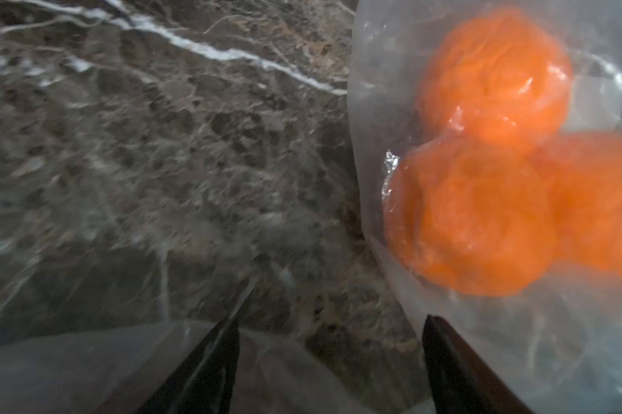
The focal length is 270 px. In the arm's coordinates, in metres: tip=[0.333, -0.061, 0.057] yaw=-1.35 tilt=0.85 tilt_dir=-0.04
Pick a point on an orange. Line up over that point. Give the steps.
Orange: pixel (454, 231)
Where the gripper would land: (302, 314)
Offset right in the picture ≈ 0.051 m
Offset up in the picture ≈ 0.033 m
Picture right, in the arm's axes = (cos(yaw), sin(yaw)) = (cos(-1.35), sin(-1.35)) = (0.219, -0.976)
Picture up, in the arm's axes = (-sin(yaw), cos(yaw)) = (0.976, 0.219)
Move = offset right × picture right + offset up × picture up = 0.051 × (0.219, -0.976) + 0.033 × (0.976, 0.219) = (0.043, -0.043) m
Target = tip + move = (0.333, -0.061) + (0.043, -0.043) = (0.376, -0.104) m
Distance to move = √(0.043² + (-0.043)²) = 0.061 m
Lined up already (within 0.02 m)? 0.061 ≥ 0.02, so no
